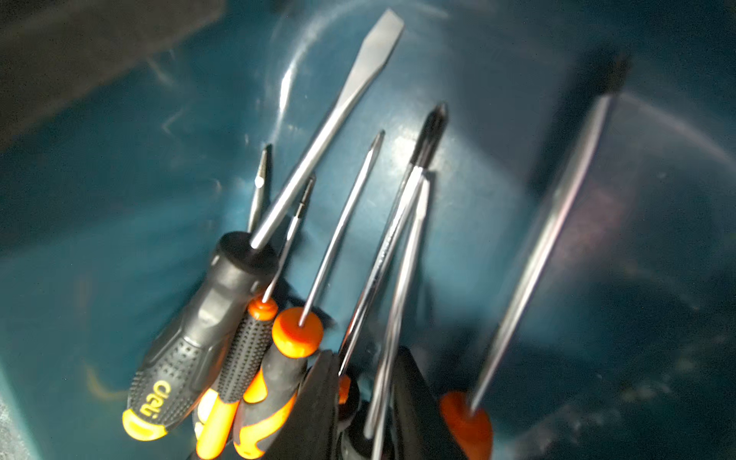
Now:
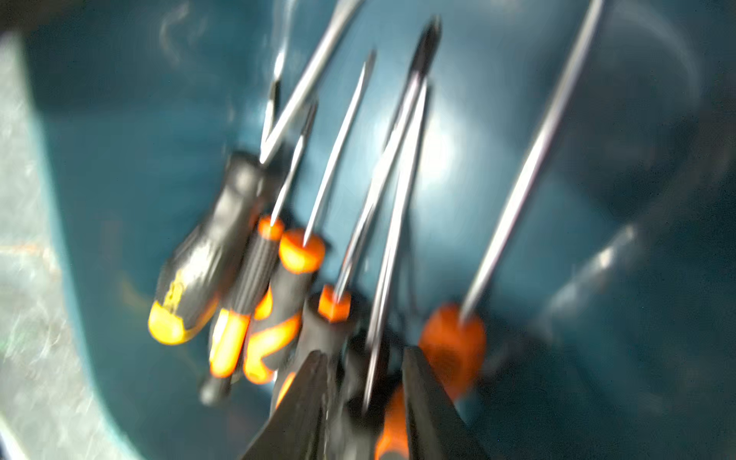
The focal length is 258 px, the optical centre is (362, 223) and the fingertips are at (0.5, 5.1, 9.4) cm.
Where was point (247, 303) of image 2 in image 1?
[237, 389]
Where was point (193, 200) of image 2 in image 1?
[173, 283]
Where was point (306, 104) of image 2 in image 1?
[303, 183]
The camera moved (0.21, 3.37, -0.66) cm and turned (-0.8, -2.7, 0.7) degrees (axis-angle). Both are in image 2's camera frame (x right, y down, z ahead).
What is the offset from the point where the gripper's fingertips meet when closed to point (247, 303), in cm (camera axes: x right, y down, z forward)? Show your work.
Match in image 1: (237, 389)
Lens distortion: small
Corrected for the turn = (237, 389) rotated by (0.8, 2.7, -0.7) degrees = (255, 382)
Parallax in y = 382 − 303 = 79 px
Pixels from centre = 382 − 223 = 159 px
Depth = (focal length × move down − pixels from centre × move ahead) ÷ parallax = (258 × 3.37 − 159 × (-0.66)) ÷ 79 = (869.46 − (-104.94)) ÷ 79 = 974.4 ÷ 79 = 12.3 cm
Right of the camera ≈ -5.5 cm
Down from the camera ≈ 3.6 cm
From the fingertips = (right, down, depth) − fingertips = (-5.5, 3.6, 12.3) − (0.5, 5.1, 9.4) = (-6.0, -1.5, 2.9) cm
Between the fingers? no
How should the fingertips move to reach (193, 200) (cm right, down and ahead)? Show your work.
Match in image 1: (173, 283)
Lens distortion: small
Corrected for the turn = (173, 283) rotated by (0.8, 2.7, -0.7) degrees = (192, 279)
Parallax in y = 279 − 200 = 79 px
Pixels from centre = 279 − 223 = 56 px
Depth = (focal length × move down − pixels from centre × move ahead) ÷ parallax = (258 × 3.37 − 56 × (-0.66)) ÷ 79 = (869.46 − (-36.96)) ÷ 79 = 906.42 ÷ 79 = 11.5 cm
Right of the camera = (x − centre x) × depth ÷ focal length = (193 − 362) × 11.5 ÷ 258 = -7.5 cm
Down from the camera = (y − centre y) × depth ÷ focal length = (200 − 223) × 11.5 ÷ 258 = -1.0 cm
From the fingertips = (right, down, depth) − fingertips = (-7.5, -1.0, 11.5) − (0.5, 5.1, 9.4) = (-8.0, -6.1, 2.1) cm
Between the fingers? no
